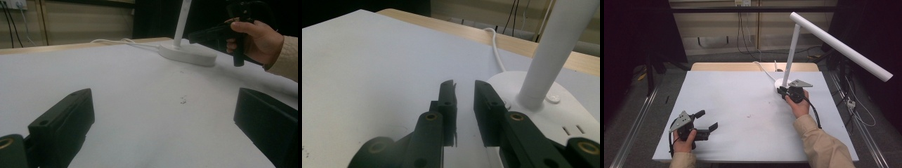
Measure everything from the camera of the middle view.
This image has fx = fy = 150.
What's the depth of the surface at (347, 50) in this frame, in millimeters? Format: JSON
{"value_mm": 305}
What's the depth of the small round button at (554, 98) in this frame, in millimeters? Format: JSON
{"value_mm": 153}
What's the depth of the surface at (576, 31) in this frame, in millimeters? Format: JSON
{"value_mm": 95}
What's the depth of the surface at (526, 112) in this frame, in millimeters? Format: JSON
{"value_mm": 143}
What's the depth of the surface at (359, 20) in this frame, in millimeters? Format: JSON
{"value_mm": 421}
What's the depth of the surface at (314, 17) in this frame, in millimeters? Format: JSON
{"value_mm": 603}
